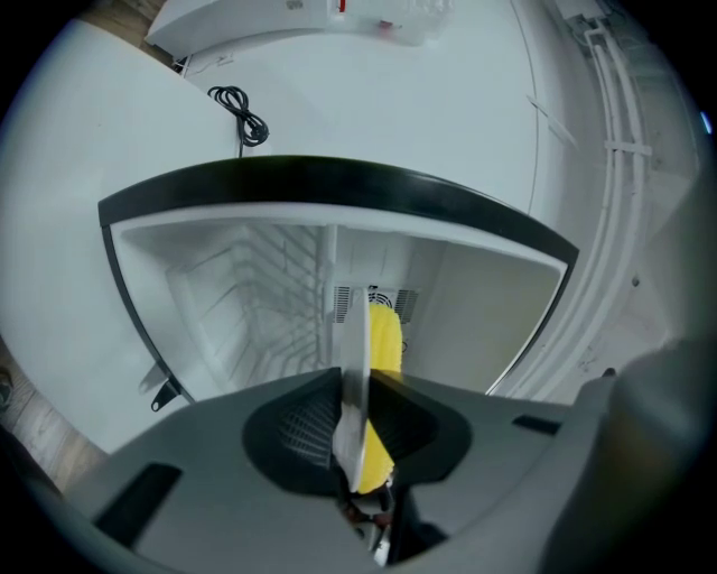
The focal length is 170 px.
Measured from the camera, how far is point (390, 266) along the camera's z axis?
0.313 meters

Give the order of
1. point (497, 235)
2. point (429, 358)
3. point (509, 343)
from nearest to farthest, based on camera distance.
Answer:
point (497, 235) → point (509, 343) → point (429, 358)

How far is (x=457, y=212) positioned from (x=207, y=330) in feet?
0.952

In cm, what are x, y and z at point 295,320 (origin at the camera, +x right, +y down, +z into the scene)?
(-13.4, 7.2, 34.7)

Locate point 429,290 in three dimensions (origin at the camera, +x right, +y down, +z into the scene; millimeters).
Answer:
(155, 9, 346)

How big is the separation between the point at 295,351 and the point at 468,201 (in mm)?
432

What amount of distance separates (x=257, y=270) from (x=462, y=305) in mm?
374

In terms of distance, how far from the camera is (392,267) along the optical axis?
1.034ft

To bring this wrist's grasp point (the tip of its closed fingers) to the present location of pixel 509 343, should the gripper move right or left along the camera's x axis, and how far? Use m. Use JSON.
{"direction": "right", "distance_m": 0.191}

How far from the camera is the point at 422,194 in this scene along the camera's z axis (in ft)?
0.244

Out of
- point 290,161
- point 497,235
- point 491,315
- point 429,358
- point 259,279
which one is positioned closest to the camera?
point 290,161

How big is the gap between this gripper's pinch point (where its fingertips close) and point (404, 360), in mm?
372

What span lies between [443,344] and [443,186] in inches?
12.23

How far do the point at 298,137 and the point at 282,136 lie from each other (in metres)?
0.036

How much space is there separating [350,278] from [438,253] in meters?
0.180

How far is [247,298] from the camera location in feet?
0.954

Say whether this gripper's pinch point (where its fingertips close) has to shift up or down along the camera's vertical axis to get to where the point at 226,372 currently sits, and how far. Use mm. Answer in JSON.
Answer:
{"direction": "down", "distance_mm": 85}

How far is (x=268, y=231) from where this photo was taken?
0.855 ft

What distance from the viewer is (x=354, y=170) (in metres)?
0.067

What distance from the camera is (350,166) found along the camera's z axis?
66mm

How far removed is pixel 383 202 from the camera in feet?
0.246

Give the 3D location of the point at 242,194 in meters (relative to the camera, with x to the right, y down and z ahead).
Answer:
(-0.055, -0.044, 0.065)

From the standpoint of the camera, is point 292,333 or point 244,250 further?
point 292,333

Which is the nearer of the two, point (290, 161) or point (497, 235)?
point (290, 161)

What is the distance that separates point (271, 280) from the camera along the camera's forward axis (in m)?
0.301

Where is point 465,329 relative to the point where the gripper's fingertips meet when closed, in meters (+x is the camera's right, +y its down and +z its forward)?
(0.173, 0.018, 0.141)

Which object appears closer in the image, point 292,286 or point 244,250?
point 244,250
